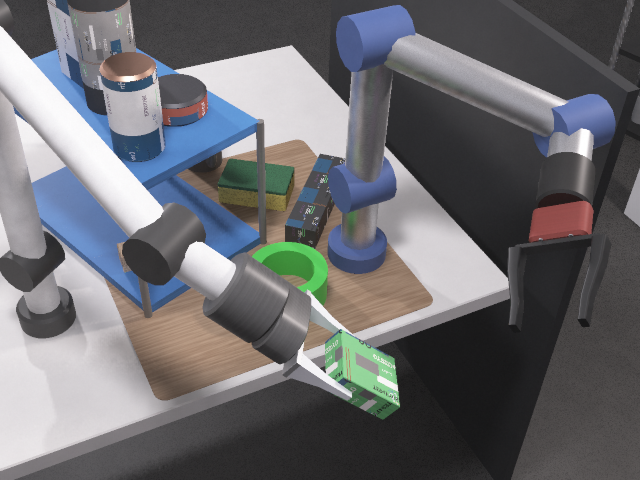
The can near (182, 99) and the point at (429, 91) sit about fifty-four centimetres from each other.
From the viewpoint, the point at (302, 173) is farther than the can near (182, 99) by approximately thirty-one centimetres.
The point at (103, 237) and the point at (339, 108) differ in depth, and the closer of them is the point at (103, 237).
